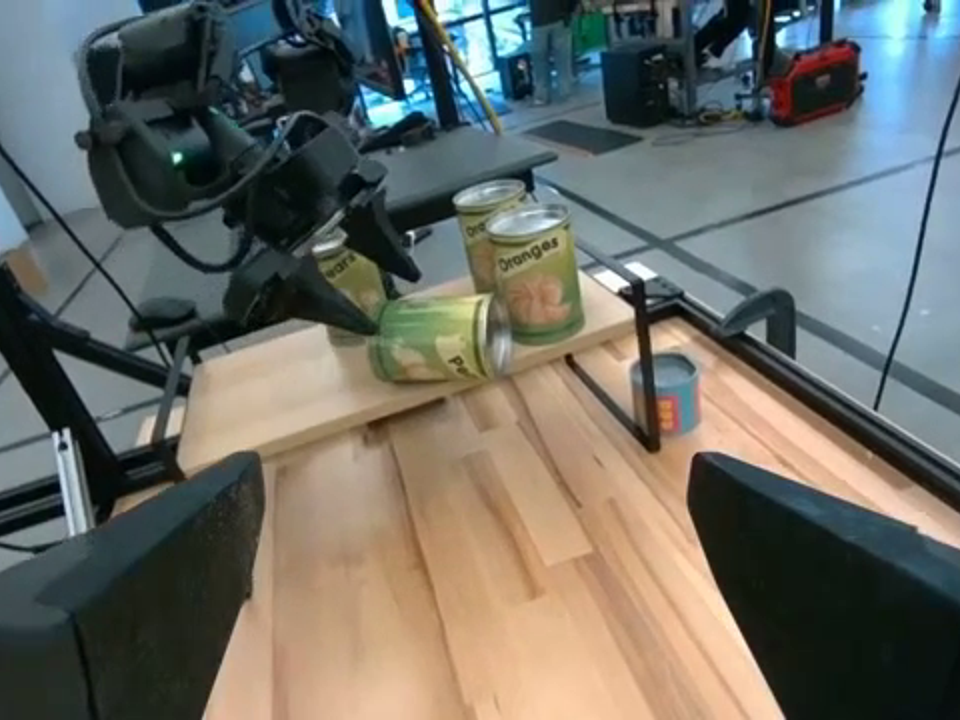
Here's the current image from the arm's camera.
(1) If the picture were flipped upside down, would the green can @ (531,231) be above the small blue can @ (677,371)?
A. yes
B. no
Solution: B.
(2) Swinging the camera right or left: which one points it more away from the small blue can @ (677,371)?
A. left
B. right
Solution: A.
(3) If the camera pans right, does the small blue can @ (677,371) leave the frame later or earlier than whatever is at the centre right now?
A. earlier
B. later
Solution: B.
